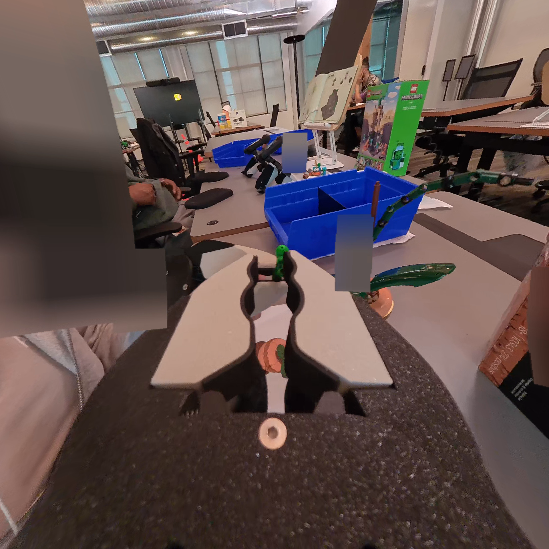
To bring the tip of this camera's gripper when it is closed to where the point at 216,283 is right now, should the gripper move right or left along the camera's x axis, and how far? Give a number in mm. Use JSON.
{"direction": "left", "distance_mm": 24}

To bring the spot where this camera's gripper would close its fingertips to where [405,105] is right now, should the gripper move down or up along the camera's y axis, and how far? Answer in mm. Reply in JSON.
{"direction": "up", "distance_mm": 494}

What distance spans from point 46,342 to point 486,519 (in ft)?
1.129

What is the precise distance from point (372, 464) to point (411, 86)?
3.042ft

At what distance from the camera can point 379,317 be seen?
8.4 cm

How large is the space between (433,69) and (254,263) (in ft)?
21.309

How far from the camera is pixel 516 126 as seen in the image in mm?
1365

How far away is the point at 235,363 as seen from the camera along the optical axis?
6.8 cm

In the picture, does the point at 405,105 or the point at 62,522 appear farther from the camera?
the point at 405,105

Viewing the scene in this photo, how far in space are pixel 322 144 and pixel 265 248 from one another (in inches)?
162.60

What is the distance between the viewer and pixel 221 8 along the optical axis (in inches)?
191.93

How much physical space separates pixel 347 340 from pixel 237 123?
422.6 centimetres

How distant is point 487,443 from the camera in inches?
8.44

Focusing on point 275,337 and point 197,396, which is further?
point 275,337

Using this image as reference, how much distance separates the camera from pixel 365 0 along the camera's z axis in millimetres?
779

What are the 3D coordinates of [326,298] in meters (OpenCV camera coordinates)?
(0.021, 0.010, 0.093)

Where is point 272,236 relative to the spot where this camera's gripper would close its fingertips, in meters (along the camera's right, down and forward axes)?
(-0.004, -0.089, 0.458)

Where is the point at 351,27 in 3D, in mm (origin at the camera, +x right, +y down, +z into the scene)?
(279, -896, 836)

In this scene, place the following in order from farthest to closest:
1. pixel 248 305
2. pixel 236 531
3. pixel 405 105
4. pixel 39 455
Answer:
pixel 405 105, pixel 39 455, pixel 248 305, pixel 236 531

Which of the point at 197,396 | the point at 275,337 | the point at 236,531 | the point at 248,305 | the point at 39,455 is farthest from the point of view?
the point at 275,337

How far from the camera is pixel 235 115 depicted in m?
3.504

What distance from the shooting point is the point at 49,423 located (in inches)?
9.06

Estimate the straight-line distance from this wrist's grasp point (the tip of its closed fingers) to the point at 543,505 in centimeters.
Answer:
28.8

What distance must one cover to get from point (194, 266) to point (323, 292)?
16.0 cm

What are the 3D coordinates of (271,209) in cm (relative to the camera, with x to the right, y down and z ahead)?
(-0.8, -17.0, 60.1)

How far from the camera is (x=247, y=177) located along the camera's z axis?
43.27 inches
